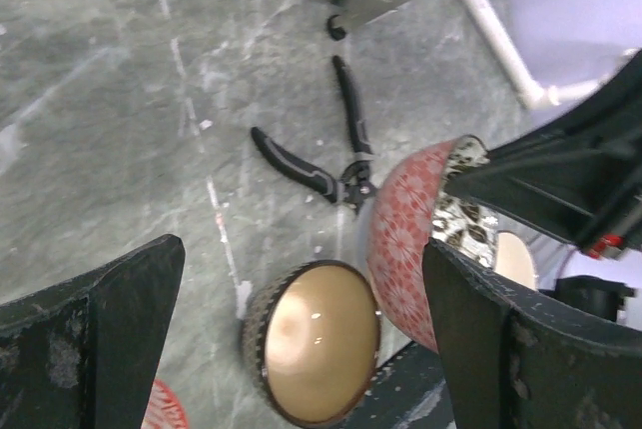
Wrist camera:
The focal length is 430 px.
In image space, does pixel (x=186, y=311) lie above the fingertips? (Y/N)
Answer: N
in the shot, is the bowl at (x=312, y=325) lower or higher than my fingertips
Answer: lower
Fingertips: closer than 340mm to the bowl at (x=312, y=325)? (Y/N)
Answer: Y
